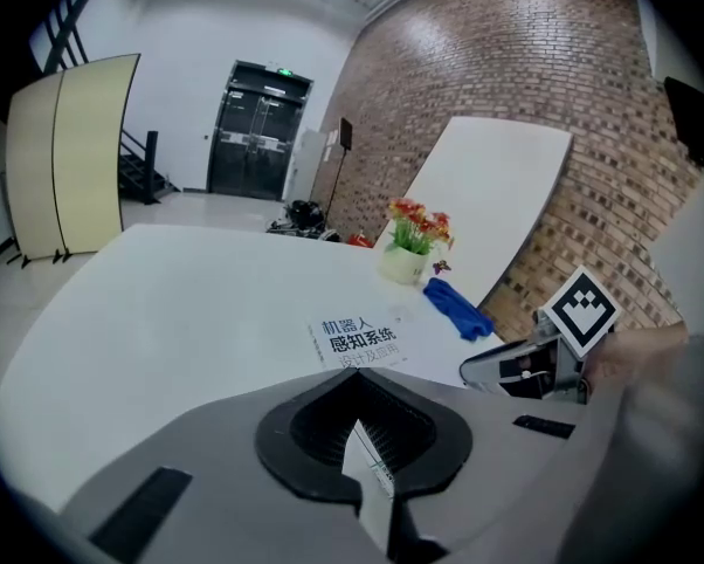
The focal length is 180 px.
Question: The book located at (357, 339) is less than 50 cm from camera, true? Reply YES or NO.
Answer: YES

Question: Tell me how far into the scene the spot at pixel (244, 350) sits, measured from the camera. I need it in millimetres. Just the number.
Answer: 162

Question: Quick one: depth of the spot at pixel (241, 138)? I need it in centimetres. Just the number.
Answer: 309.1

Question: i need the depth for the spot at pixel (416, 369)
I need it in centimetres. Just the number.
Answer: 20.7

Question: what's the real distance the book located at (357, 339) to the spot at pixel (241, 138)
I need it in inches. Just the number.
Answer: 204.8

